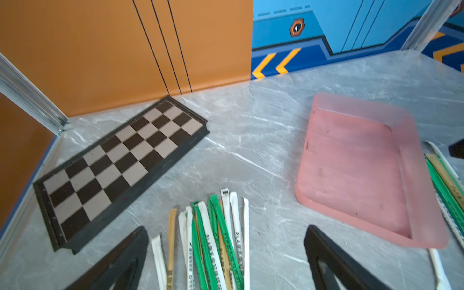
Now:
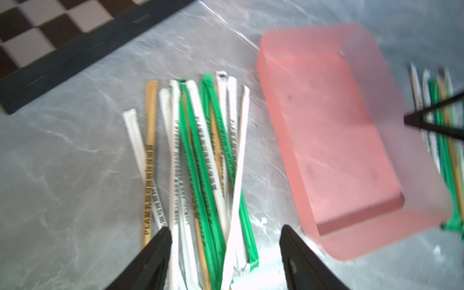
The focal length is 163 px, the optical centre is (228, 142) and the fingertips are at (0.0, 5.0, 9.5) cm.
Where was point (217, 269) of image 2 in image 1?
out of view
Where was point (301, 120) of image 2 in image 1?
[300, 221]
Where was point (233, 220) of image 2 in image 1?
out of view
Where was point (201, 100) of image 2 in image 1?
[210, 218]
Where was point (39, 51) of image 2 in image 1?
[102, 206]
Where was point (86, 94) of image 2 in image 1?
[127, 227]
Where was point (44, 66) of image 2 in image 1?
[103, 215]
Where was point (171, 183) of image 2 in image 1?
out of view
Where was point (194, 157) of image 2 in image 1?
[206, 278]
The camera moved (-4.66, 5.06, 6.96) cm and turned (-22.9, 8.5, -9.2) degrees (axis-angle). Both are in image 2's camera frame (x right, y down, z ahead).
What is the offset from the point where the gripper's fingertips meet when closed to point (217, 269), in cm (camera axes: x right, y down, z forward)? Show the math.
Same point in image 1: out of view, so can't triangulate
Estimated depth ~ 17.4 cm
Right of the camera ~ -1.1 cm
Down from the camera ~ 12.8 cm
From the fingertips = (right, down, depth) - fingertips = (-1.1, 12.8, 17.4) - (0.0, 5.0, 9.5) = (-1.1, 7.8, 7.9) cm
Between the fingers? no
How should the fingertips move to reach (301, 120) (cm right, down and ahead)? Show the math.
Same point in image 1: (300, 221)
Lens distortion: small
Without the rotation = (300, 221) rotated by (22.9, -8.5, 9.2) degrees = (260, 156)
Parallax in x = 260 - 301 = -41 px
Pixels from centre = 260 - 228 = 32 px
Depth = (focal length * move right - pixels from centre * move ahead) / parallax = (163 * (-4.66) - 32 * 6.96) / (-41) = (-759.58 - 222.72) / (-41) = -982.3 / (-41) = 24.0 cm
Right of the camera ~ 10.9 cm
Down from the camera ~ -3.0 cm
From the fingertips = (right, down, depth) - fingertips = (10.9, -3.0, 24.0) - (0.0, 5.0, 9.5) = (10.9, -8.0, 14.5) cm
Between the fingers? no
